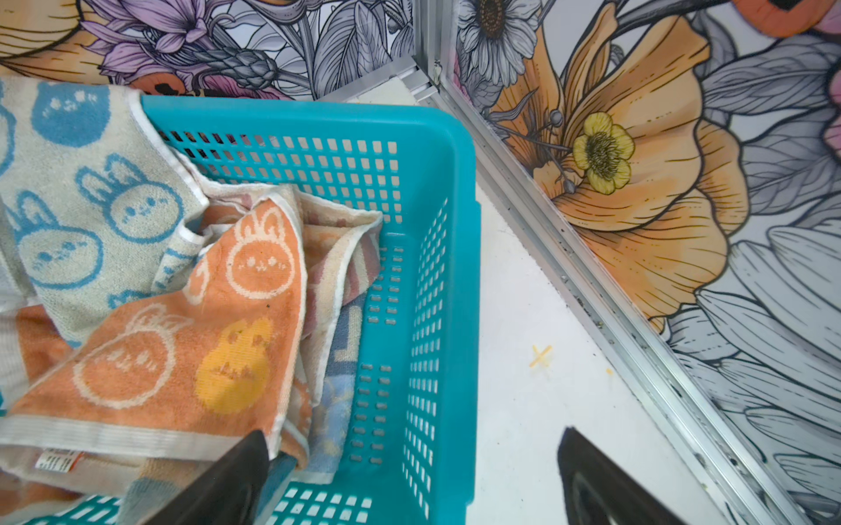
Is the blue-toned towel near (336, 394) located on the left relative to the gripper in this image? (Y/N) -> Y
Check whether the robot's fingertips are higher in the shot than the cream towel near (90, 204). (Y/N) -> N
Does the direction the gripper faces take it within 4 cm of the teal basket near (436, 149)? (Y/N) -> N
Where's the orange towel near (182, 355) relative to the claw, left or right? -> left
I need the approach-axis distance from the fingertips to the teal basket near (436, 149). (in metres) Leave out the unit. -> 0.148
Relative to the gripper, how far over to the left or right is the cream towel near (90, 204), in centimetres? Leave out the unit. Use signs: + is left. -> 22.7
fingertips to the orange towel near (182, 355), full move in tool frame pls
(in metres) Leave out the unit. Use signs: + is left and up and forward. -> 0.137, -0.032, 0.079
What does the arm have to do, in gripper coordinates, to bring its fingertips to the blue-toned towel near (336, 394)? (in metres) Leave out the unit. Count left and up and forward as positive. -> 0.056, -0.089, 0.103
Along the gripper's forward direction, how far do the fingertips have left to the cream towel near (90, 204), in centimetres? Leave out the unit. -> 15.1
